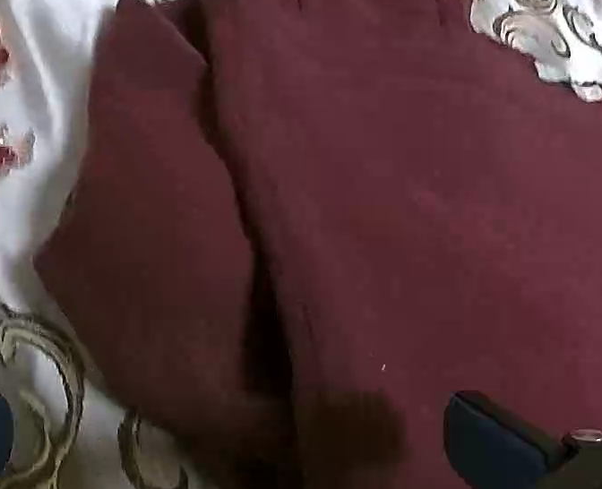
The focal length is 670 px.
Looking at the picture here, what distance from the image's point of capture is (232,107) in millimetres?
232

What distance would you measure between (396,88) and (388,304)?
0.351ft

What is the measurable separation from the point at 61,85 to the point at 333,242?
11.2 centimetres

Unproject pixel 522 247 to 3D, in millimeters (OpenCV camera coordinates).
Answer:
(93, 2, 269)

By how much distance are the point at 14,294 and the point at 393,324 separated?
0.392 ft

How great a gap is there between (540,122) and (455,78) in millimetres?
55

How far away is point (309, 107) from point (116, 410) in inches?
5.35

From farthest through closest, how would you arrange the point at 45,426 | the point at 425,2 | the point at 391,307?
the point at 425,2 → the point at 391,307 → the point at 45,426

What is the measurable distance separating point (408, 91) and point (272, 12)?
0.222 ft

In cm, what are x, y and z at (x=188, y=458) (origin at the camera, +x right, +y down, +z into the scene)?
(-3.1, 6.2, 18.4)

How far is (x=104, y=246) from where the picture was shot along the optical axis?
0.195 metres

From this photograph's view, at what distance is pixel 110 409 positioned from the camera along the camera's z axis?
0.179 m

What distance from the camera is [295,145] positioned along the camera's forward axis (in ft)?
0.783

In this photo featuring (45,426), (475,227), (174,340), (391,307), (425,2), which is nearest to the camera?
(45,426)

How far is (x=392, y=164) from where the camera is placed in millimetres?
257

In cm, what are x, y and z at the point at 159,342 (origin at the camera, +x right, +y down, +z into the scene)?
(-4.0, 2.8, 18.6)

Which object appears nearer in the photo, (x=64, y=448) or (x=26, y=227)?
(x=64, y=448)

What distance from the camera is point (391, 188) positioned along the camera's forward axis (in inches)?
9.89

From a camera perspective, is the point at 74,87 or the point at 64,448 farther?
the point at 74,87

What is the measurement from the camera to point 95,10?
24.8cm

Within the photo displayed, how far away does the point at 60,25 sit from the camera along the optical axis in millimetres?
236

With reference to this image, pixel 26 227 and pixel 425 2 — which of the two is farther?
pixel 425 2

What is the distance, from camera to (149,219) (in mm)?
204
